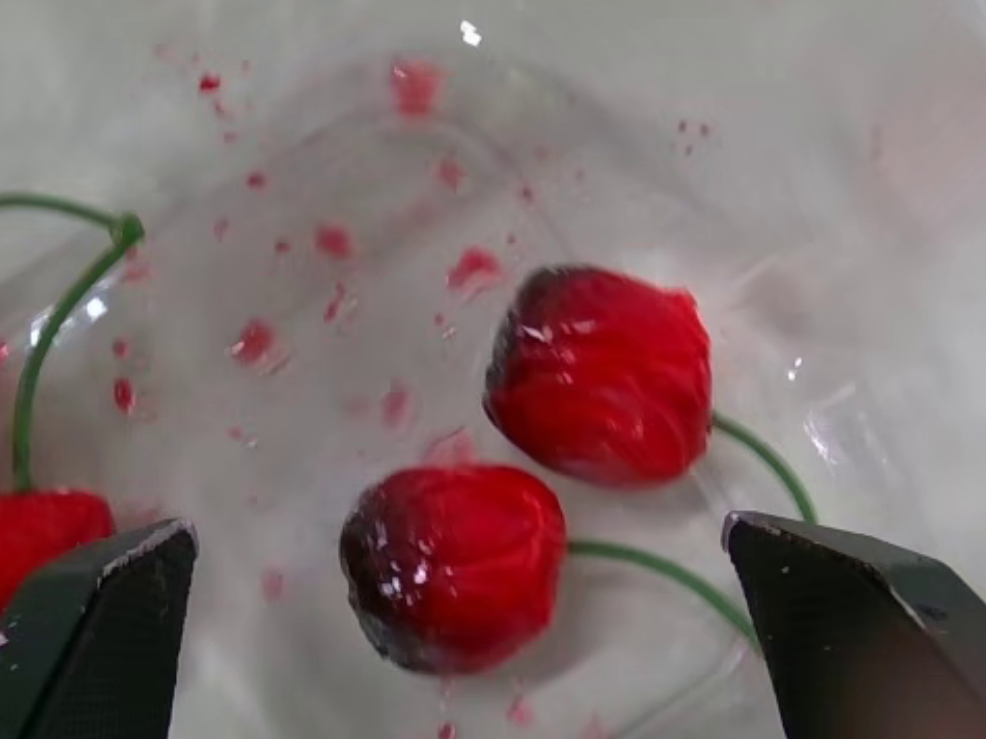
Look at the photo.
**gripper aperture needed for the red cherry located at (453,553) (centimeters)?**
About 2.9 centimeters.

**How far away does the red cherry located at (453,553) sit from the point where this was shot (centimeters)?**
Around 10.3 centimeters.

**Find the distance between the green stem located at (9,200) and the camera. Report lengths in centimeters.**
Roughly 12.5 centimeters.

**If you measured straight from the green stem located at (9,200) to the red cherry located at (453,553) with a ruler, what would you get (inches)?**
About 3.4 inches apart.

